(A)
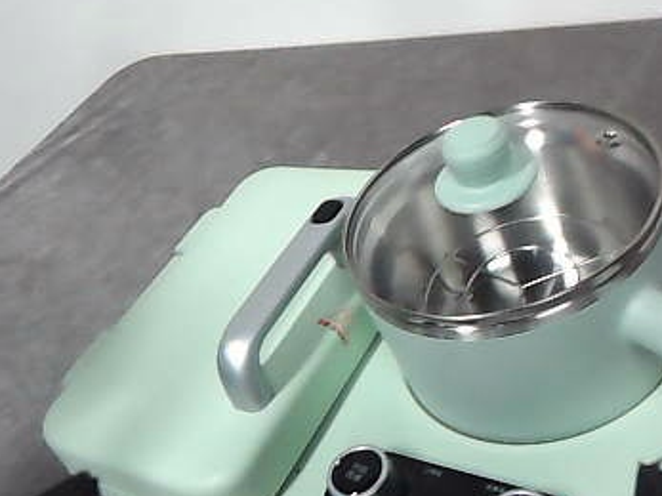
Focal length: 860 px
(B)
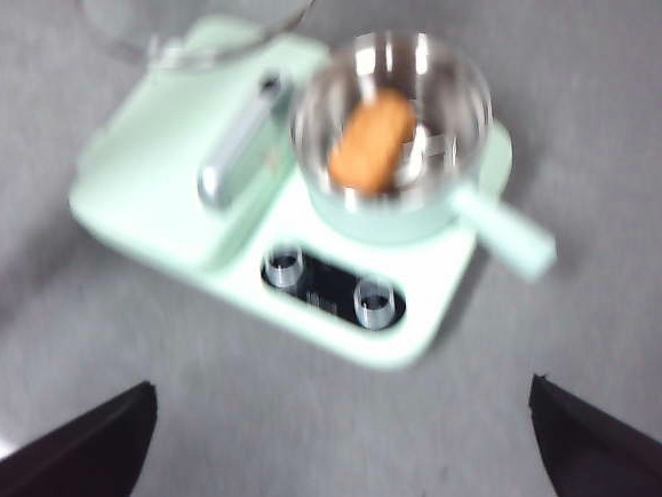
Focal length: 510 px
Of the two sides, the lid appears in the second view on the left.
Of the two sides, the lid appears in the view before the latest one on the right.
